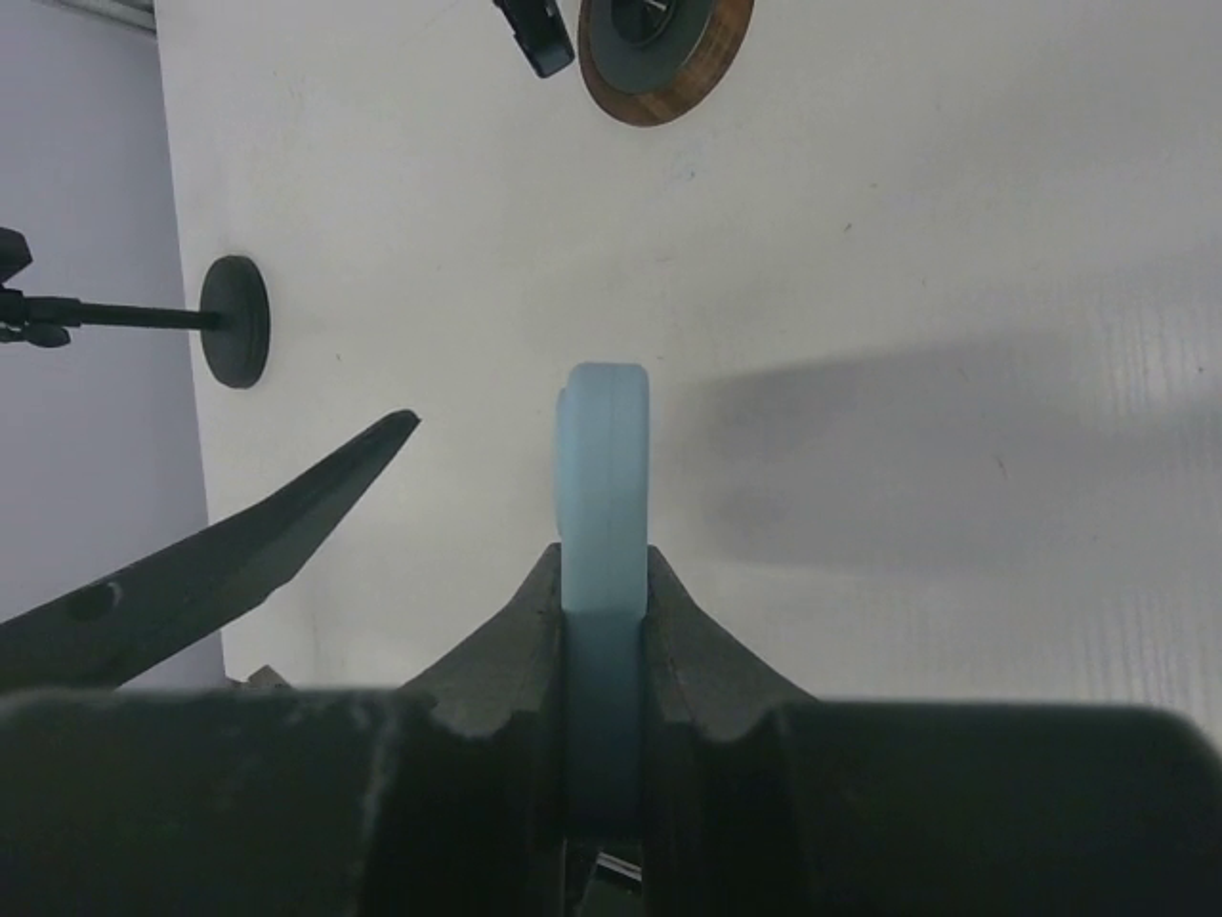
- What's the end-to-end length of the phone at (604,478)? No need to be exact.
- 6cm.
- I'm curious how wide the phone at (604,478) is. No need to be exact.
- 1cm.
